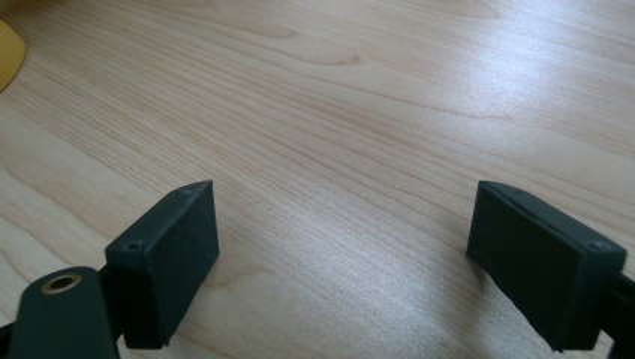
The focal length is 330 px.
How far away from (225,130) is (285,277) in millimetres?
63

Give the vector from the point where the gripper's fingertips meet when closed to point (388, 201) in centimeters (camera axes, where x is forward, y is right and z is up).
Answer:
(0.1, 1.6, -0.1)

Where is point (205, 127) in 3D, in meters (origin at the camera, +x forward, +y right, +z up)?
(0.130, -0.044, 0.021)

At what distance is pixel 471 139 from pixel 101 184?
140mm

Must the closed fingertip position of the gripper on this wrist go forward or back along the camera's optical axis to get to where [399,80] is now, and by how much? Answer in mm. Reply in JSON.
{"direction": "forward", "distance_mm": 30}

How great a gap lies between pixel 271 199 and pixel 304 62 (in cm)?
7.0

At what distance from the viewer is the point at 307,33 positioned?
0.517 ft

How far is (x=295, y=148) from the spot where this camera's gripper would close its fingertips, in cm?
2.8

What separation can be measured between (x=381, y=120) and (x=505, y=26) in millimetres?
89

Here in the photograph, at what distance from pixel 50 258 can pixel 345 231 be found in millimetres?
96

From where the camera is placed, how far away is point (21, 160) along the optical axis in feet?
0.405

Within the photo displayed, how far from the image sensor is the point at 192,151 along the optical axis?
12.5 centimetres

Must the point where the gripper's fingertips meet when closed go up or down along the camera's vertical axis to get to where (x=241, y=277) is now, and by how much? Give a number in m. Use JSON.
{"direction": "down", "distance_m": 0.024}

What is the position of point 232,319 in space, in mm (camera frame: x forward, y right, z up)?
(96, -25, -41)

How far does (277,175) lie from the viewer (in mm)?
119

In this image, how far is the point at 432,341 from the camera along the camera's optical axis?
0.303 feet

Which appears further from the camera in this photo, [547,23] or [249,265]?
[547,23]

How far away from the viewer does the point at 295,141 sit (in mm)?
127

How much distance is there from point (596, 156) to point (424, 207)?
0.234ft

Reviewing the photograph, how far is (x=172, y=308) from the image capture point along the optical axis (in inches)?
2.71

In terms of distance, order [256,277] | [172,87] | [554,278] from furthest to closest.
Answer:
1. [172,87]
2. [256,277]
3. [554,278]

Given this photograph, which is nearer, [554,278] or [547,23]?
[554,278]

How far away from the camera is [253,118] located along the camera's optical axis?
0.433 feet

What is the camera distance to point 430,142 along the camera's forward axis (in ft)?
0.412

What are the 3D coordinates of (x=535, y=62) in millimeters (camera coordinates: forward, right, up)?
(146, 99, 53)

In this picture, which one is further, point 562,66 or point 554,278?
point 562,66

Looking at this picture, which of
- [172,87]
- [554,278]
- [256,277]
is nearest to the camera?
[554,278]
